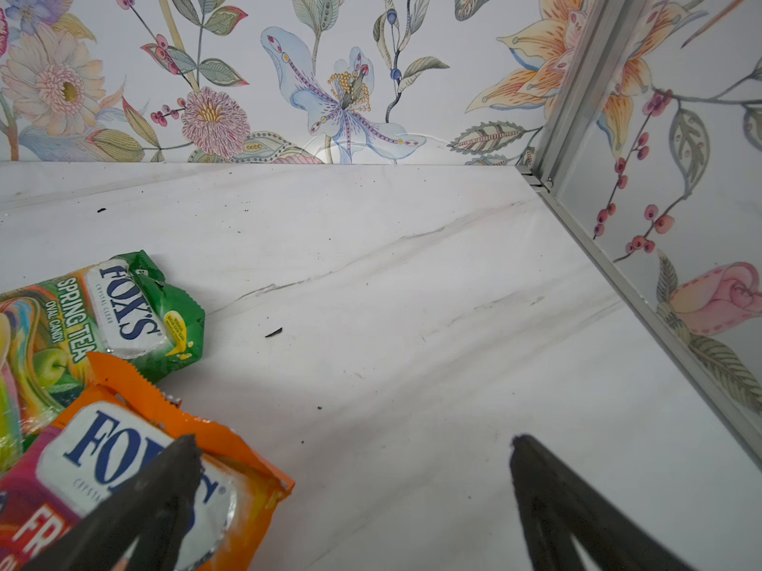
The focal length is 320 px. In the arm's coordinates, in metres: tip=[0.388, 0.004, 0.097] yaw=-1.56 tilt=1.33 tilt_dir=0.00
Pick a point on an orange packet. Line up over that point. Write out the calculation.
Orange packet: at (114, 429)
Going straight down, the gripper lands at: (351, 535)
Error right in the image ≈ -0.102 m
Error up in the image ≈ 0.023 m
Image right, in the arm's axes = (cos(yaw), sin(yaw)) = (cos(-1.56), sin(-1.56)) = (0.011, -1.000)
Image up, in the arm's axes = (-sin(yaw), cos(yaw)) = (1.000, 0.011)
Move = error right · image right + error up · image up = -0.102 · (0.011, -1.000) + 0.023 · (1.000, 0.011) = (0.022, 0.102) m
Goal = tip + move = (0.388, 0.004) + (0.022, 0.102) = (0.410, 0.106) m
Length of the move = √(0.022² + 0.102²) = 0.104 m
Lined up before the move (within 0.02 m)? 0.104 ≥ 0.02, so no
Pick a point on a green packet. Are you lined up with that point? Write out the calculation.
Green packet: at (0, 369)
Going straight down, the gripper lands at: (351, 535)
Error right in the image ≈ -0.189 m
Error up in the image ≈ 0.059 m
Image right, in the arm's axes = (cos(yaw), sin(yaw)) = (cos(-1.56), sin(-1.56)) = (0.011, -1.000)
Image up, in the arm's axes = (-sin(yaw), cos(yaw)) = (1.000, 0.011)
Move = error right · image right + error up · image up = -0.189 · (0.011, -1.000) + 0.059 · (1.000, 0.011) = (0.057, 0.190) m
Goal = tip + move = (0.388, 0.004) + (0.057, 0.190) = (0.445, 0.194) m
Length of the move = √(0.057² + 0.190²) = 0.198 m
Lined up (within 0.02 m)? 0.198 ≥ 0.02, so no
